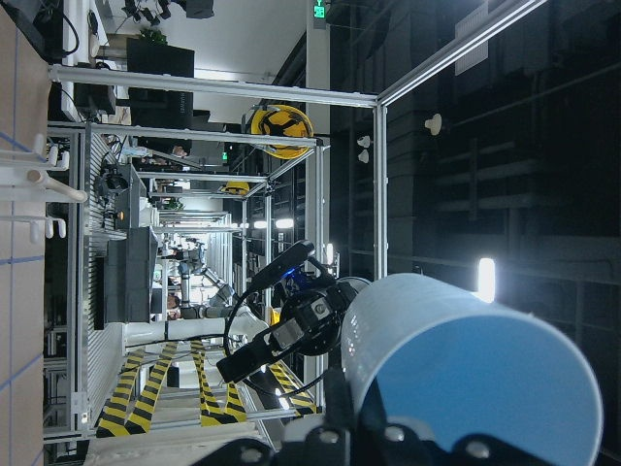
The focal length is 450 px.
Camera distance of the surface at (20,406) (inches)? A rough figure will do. Approximately 38 inches.
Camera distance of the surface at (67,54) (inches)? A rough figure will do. Approximately 45 inches.
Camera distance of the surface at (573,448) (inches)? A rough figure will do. Approximately 6 inches.
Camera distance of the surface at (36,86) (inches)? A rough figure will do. Approximately 41 inches.
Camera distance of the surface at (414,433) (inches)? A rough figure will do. Approximately 4 inches.
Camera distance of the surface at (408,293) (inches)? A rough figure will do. Approximately 7 inches.
